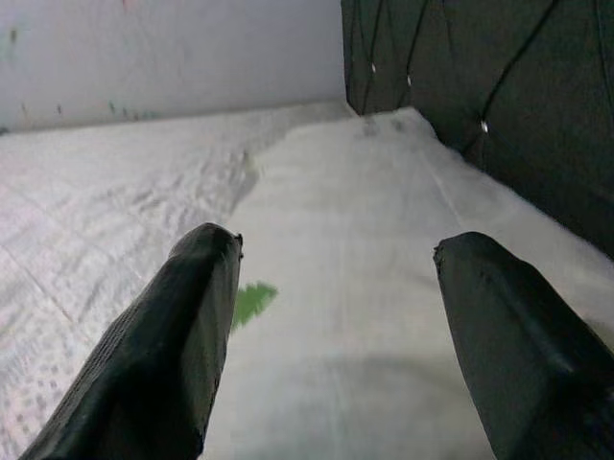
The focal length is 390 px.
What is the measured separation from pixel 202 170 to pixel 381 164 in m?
0.570

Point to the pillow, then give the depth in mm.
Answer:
(365, 212), 319 mm

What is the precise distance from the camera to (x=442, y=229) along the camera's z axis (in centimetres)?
28.3

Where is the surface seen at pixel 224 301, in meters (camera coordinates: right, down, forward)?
(-0.018, 0.016, 0.085)

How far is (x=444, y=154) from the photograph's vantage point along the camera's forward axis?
0.403 metres

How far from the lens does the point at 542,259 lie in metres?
0.251

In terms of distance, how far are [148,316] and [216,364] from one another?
24mm

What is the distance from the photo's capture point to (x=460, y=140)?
50.8 centimetres

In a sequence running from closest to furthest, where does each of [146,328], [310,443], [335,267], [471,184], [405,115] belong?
[146,328] → [310,443] → [335,267] → [471,184] → [405,115]

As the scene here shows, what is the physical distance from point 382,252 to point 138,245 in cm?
46.1

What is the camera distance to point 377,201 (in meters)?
0.328

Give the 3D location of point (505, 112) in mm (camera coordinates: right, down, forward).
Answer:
(203, -117, 401)

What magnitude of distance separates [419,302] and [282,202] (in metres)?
0.172

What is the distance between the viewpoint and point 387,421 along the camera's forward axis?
198 millimetres

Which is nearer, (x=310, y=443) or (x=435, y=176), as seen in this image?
(x=310, y=443)

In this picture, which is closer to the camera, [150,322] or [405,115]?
[150,322]

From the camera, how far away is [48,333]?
451 mm

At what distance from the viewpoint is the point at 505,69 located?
0.390 m
